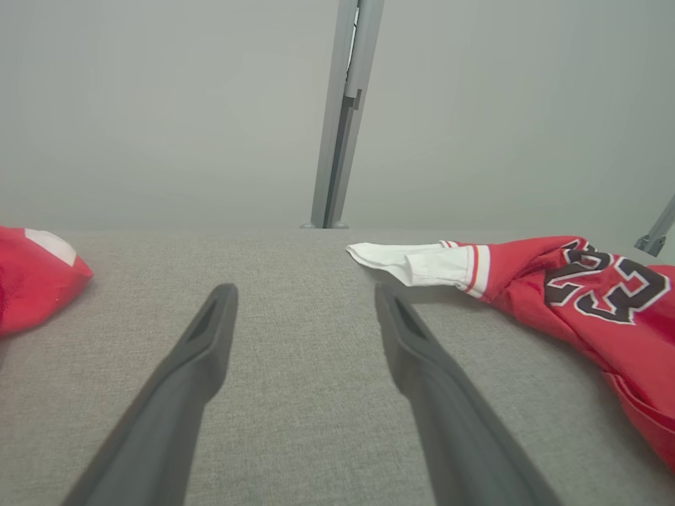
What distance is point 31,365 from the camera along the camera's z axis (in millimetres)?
179

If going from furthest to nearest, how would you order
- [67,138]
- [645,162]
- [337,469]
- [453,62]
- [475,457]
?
[645,162]
[453,62]
[67,138]
[337,469]
[475,457]

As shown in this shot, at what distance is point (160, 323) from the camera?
0.222 meters

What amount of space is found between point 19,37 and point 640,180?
50.92 inches

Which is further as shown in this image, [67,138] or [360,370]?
[67,138]

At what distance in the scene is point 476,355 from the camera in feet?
0.809

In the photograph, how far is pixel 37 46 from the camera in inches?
16.89

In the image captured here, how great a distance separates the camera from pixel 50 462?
0.464 feet

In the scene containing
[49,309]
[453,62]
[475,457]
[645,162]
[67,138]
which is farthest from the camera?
[645,162]

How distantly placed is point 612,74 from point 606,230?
16.19 inches

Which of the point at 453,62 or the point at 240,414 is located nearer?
the point at 240,414

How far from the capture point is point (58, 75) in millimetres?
455

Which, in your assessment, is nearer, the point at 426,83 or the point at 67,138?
the point at 67,138

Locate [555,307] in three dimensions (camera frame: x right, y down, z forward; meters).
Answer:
(0.162, 0.041, 0.269)

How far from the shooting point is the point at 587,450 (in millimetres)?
198

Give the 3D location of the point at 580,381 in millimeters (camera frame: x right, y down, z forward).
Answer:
(162, 86, 241)

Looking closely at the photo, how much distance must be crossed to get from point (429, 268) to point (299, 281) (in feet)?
0.344

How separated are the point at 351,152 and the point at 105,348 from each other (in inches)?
21.70

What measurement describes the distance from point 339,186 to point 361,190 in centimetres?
4.6

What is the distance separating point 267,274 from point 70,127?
0.458 meters

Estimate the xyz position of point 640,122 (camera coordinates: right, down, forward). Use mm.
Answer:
(684, -294, 797)

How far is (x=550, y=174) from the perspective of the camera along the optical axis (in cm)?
81.2

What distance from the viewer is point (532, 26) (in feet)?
2.031
